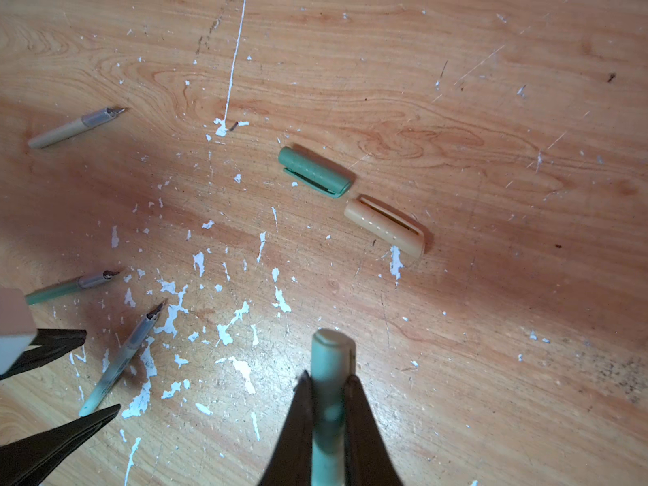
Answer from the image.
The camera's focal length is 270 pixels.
the darker green cap seen at column 312, row 171 camera distance ... 19.6 cm
the tan pen seen at column 75, row 126 camera distance ... 27.0 cm
the tan cap seen at column 385, row 227 camera distance ... 18.0 cm
pixel column 376, row 353 camera distance ... 18.8 cm
the pale green pen cap seen at column 331, row 349 camera distance ... 8.5 cm
pixel column 415, row 306 camera distance ... 18.3 cm
pixel column 266, row 378 camera depth ... 21.0 cm
